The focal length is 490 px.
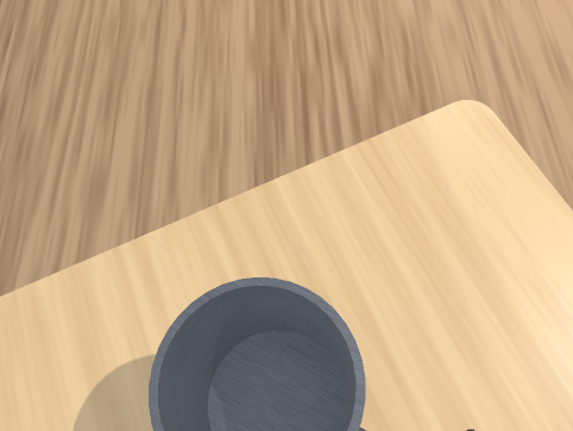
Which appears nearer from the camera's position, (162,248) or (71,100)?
(162,248)

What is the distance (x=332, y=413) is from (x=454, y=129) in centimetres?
16.7

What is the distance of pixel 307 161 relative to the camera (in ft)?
0.914

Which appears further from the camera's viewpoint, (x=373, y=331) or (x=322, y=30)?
(x=322, y=30)

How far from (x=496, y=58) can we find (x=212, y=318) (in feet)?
0.765

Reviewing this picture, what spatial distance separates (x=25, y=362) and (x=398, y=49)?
27.3 centimetres

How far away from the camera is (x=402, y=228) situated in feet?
0.841

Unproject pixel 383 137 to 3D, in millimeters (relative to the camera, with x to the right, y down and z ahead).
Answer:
(55, -44, 280)

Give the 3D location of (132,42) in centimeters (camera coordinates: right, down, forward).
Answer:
(-10.3, -11.6, 32.8)

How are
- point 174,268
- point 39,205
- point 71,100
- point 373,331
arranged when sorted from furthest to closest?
point 71,100
point 39,205
point 174,268
point 373,331

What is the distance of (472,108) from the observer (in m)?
0.284

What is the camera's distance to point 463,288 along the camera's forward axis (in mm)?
241

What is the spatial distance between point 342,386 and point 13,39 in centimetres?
31.3

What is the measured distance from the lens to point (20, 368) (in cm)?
24.1

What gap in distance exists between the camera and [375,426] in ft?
0.715

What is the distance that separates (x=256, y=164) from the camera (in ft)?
0.919

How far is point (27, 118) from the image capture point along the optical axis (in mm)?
308
